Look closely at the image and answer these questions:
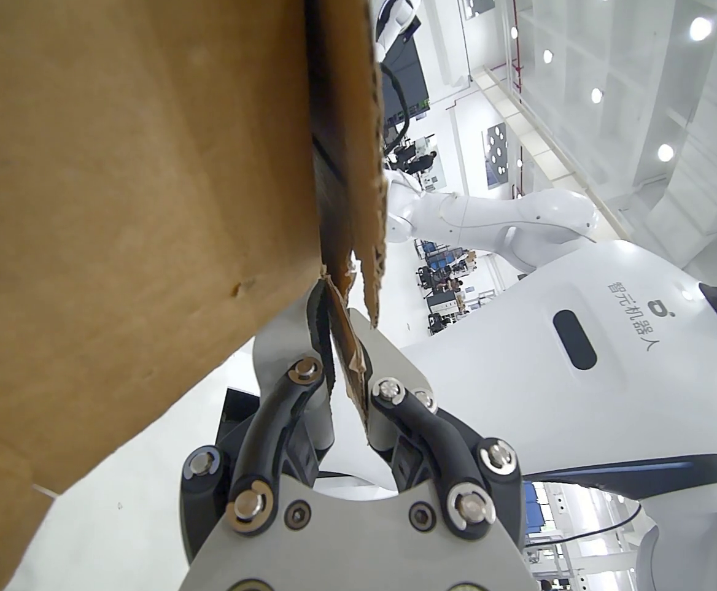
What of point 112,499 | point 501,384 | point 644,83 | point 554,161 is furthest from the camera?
point 554,161

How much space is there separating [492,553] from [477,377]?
337 mm

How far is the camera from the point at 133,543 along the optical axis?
22.6 centimetres

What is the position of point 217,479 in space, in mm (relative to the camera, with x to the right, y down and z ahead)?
(-34, 44, 66)

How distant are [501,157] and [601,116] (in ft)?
6.443

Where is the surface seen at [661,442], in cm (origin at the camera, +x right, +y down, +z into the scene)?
(27.0, 12.9, 23.3)

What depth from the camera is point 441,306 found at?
21.383 feet

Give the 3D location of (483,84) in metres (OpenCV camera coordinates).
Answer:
(2.797, -4.727, 6.588)

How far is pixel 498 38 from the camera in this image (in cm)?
613.4

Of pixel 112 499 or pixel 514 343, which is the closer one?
pixel 112 499

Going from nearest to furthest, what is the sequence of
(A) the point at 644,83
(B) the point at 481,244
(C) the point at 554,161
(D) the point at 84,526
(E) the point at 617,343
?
(D) the point at 84,526 < (E) the point at 617,343 < (B) the point at 481,244 < (A) the point at 644,83 < (C) the point at 554,161

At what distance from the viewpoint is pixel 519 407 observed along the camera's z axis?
12.42 inches

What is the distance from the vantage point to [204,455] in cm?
7.0

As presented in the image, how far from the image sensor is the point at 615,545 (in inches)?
149.43

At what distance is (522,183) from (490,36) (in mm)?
3129

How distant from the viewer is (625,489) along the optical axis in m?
0.276

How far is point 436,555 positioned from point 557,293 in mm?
364

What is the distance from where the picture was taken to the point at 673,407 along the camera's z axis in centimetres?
23.2

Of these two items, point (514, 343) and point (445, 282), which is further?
point (445, 282)

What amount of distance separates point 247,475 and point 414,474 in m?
0.043

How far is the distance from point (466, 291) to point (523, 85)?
469.6 centimetres

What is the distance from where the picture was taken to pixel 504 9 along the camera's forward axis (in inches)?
222.19

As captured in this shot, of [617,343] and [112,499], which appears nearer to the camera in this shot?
[112,499]
